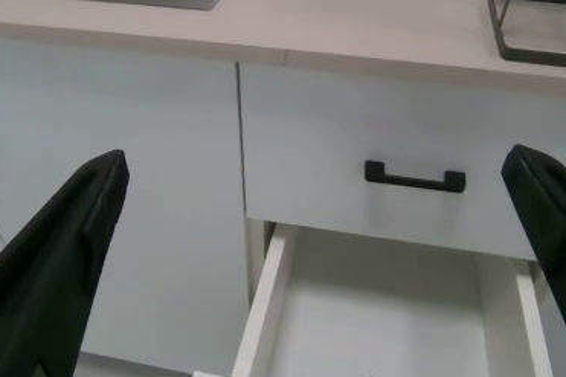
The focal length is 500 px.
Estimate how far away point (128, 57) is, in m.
0.497
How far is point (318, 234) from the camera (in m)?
0.824
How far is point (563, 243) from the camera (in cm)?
10.4
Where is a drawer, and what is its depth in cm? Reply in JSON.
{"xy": [392, 351], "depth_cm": 68.7}
